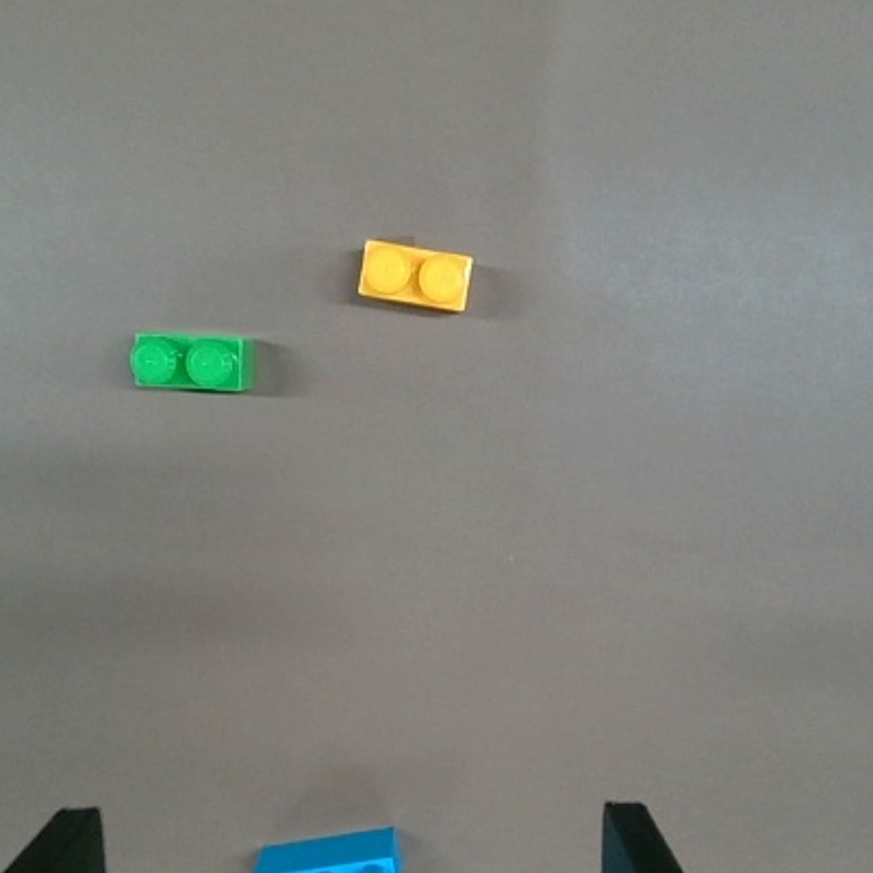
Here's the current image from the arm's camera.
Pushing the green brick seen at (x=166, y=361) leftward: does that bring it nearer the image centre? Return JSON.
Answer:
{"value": "no"}
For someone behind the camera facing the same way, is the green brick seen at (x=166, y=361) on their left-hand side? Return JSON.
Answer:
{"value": "yes"}
